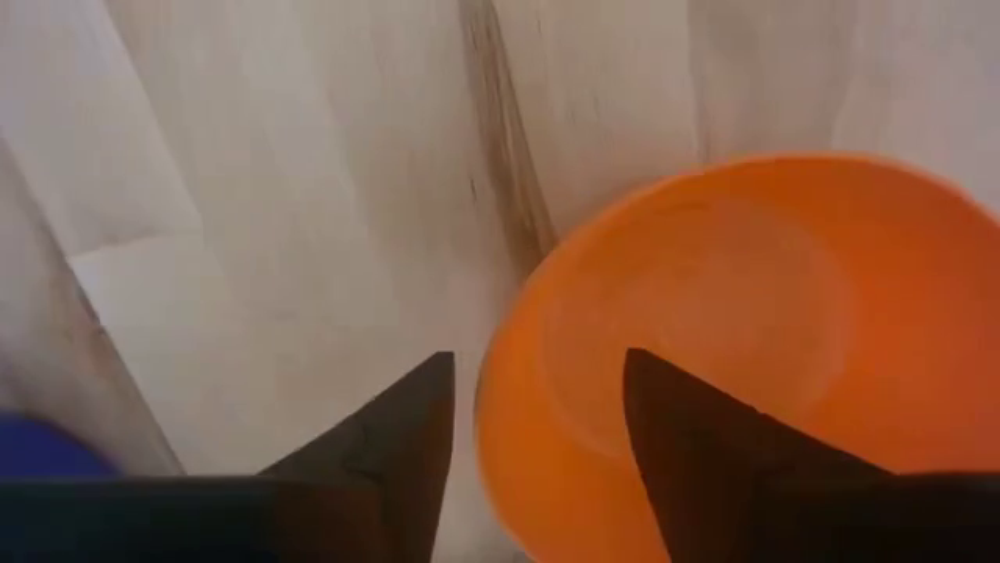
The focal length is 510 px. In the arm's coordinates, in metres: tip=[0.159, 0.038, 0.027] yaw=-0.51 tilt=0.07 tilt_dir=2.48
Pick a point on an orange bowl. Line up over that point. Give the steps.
Orange bowl: pixel (792, 271)
Going straight down, the gripper lands at: (544, 318)
Offset right in the picture ≈ 0.064 m
Offset up in the picture ≈ 0.014 m
Picture right, in the arm's axes = (cos(yaw), sin(yaw)) = (cos(-0.51), sin(-0.51)) = (0.873, -0.488)
Picture up, in the arm's axes = (-sin(yaw), cos(yaw)) = (0.488, 0.873)
Move = offset right × picture right + offset up × picture up = 0.064 × (0.873, -0.488) + 0.014 × (0.488, 0.873) = (0.063, -0.019) m
Goal = tip + move = (0.159, 0.038) + (0.063, -0.019) = (0.222, 0.019) m
Length of the move = √(0.063² + (-0.019)²) = 0.066 m
Lined up already (within 0.02 m)? 0.066 ≥ 0.02, so no
